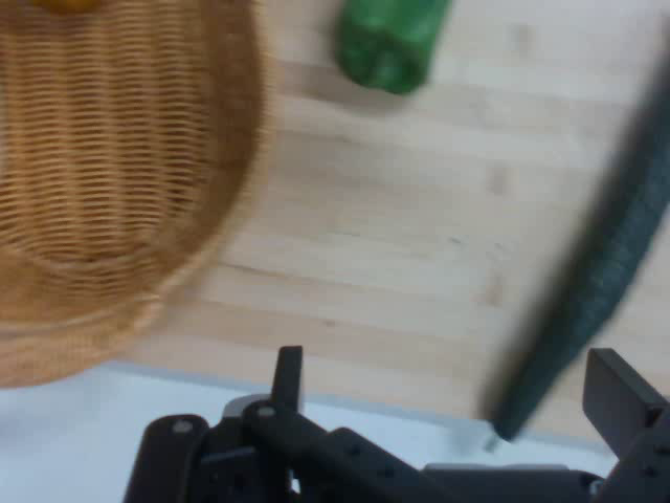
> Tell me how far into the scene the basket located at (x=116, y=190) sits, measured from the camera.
About 0.407 meters from the camera.
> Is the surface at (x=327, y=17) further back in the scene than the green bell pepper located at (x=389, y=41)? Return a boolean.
true
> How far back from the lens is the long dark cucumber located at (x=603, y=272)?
Around 0.377 meters.
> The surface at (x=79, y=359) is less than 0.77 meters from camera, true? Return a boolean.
true
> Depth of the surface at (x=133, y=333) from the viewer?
0.343 meters from the camera.
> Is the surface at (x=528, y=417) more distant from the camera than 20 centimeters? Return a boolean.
true
